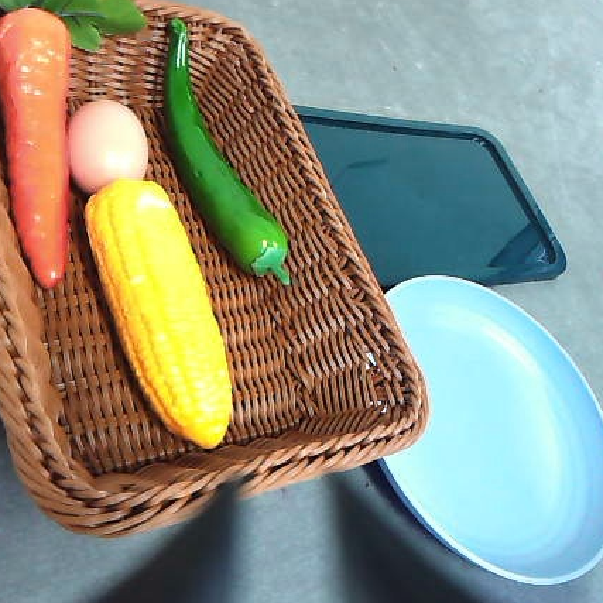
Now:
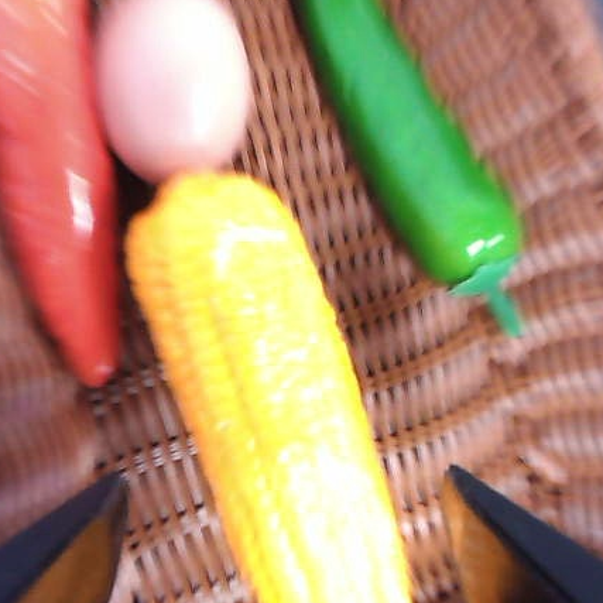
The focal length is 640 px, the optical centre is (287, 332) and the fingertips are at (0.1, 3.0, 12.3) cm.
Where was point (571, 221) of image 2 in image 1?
[312, 240]
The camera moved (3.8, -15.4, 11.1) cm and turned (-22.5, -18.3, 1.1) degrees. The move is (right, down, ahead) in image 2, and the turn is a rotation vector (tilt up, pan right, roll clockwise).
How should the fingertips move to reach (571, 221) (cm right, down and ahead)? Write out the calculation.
Same point in image 1: (312, 240)
Lens distortion: small
With the camera's turn undone = (312, 240) rotated by (22.5, 18.3, -1.1) degrees = (546, -72)
Disparity in y = -72 - 221 = -293 px
Pixels from centre = -72 - 332 = -404 px
Depth = (focal length * move down - pixels from centre * move ahead) / disparity = (640 * (-15.4) - (-404) * 11.1) / (-293) = (-9856 - (-4484.4)) / (-293) = -5371.6 / (-293) = 18.3 cm
Right of the camera = (x - centre x) * depth / focal length = (571 - 287) * 18.3 / 640 = 8.1 cm
Down from the camera = (y - centre y) * depth / focal length = (221 - 332) * 18.3 / 640 = -3.2 cm
From the fingertips = (right, down, depth) - fingertips = (8.1, -3.2, 18.3) - (0.1, 3.0, 12.3) = (8.0, -6.2, 6.0) cm
Is that point where the fingertips would close? no
